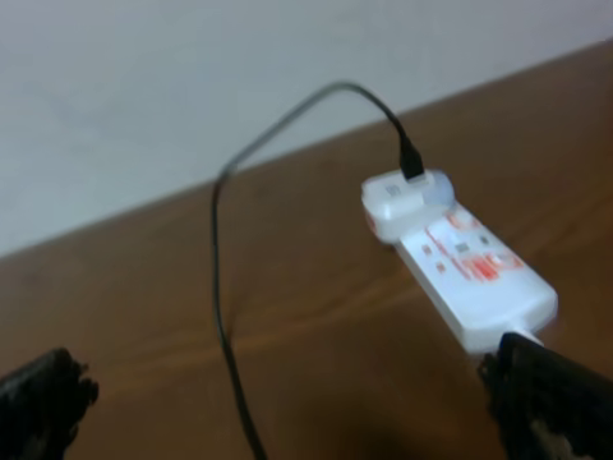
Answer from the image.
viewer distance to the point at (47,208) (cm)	60.1
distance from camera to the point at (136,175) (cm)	59.7
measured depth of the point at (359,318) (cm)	31.2
